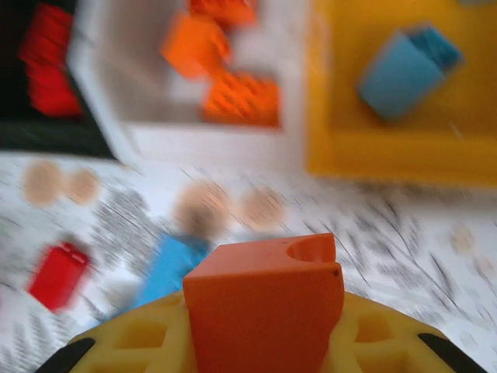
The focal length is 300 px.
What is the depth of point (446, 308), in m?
0.171
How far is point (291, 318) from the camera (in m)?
0.069
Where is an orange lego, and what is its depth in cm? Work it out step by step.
Position in the image: (265, 299)
Edges: (190, 316), (343, 300)
Size in the image = √((343 − 190)² + (316 − 300)²) = 154 px
Real size ≈ 3.6 cm
Distance = focal length × real size ÷ size in the image = 300 × 3.6 ÷ 154 = 7.0 cm
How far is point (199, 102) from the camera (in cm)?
22.4
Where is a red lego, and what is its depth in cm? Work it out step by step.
Position in the image: (64, 264)
Edges: (41, 266), (77, 285)
Size in the image = √((77 − 41)² + (285 − 266)²) = 41 px
Real size ≈ 3.1 cm
Distance = focal length × real size ÷ size in the image = 300 × 3.1 ÷ 41 = 22.7 cm
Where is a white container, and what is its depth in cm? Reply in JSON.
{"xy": [144, 106], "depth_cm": 20.1}
